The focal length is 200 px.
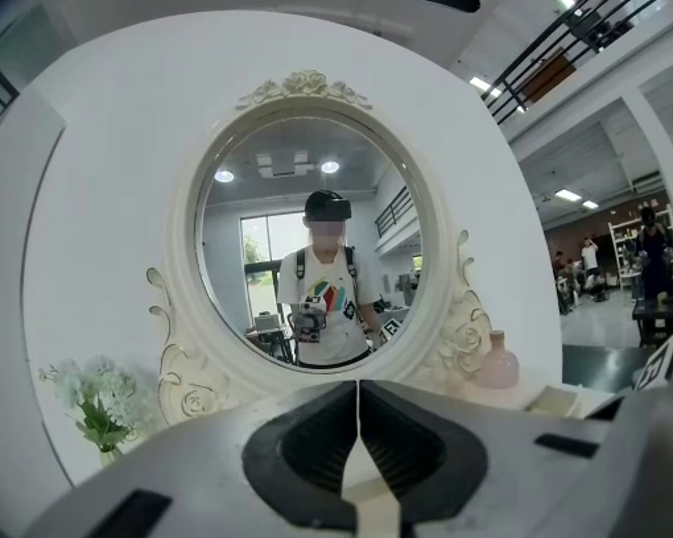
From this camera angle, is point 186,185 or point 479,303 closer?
point 186,185

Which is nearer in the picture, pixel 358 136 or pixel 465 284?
pixel 465 284

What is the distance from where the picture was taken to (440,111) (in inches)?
20.24

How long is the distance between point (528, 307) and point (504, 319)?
154 mm

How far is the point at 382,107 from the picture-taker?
410 millimetres

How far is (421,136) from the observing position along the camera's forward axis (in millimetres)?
448

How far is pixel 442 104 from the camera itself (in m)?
0.535

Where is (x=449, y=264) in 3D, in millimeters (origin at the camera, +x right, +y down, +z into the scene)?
(222, -11, 357)

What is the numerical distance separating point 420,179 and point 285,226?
30.3 centimetres

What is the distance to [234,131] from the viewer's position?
35.4cm

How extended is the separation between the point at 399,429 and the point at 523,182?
0.997m

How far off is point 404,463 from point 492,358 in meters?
0.364

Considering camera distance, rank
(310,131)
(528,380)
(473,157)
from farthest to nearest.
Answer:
(473,157)
(310,131)
(528,380)

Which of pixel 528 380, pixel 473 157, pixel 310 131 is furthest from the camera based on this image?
pixel 473 157

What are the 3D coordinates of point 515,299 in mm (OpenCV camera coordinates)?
(482, 79, 414)

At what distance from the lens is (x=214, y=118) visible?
0.335 metres

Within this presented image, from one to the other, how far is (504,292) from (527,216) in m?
0.385

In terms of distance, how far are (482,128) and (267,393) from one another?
1060 mm

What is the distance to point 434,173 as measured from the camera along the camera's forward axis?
392mm

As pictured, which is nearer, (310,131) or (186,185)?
(186,185)

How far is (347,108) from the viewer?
0.399 m

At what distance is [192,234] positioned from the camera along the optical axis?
0.307 meters

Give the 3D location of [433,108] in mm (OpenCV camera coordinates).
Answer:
(302, -529, 507)
